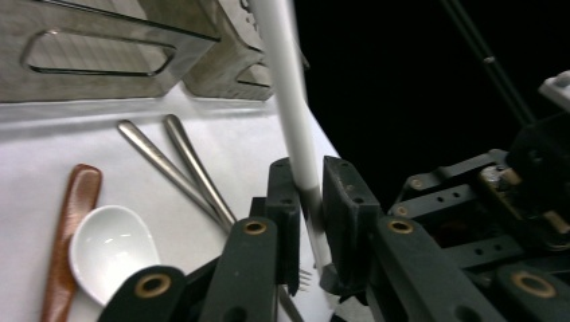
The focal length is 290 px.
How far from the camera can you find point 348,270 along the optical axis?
81 mm

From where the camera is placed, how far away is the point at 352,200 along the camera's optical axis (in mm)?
77

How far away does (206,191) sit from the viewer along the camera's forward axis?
0.742ft

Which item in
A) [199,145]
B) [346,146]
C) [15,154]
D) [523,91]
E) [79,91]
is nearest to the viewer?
[15,154]

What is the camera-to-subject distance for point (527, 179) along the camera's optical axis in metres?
0.143

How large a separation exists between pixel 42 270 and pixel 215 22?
0.691ft

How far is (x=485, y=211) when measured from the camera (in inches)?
5.87

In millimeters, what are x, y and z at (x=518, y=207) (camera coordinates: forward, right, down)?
(141, 113, 22)

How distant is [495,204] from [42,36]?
0.230m

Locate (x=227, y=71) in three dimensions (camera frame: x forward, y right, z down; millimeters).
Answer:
(271, -53, -83)

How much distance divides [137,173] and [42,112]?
63 mm

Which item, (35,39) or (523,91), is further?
(523,91)

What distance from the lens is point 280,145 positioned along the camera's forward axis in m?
0.376

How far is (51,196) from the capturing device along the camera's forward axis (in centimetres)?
15.4

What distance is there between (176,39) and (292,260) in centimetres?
16.6

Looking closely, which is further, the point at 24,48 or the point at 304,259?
the point at 304,259

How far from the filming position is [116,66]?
0.227m

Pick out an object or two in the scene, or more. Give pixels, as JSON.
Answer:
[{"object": "smooth white chopstick", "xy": [289, 114]}]
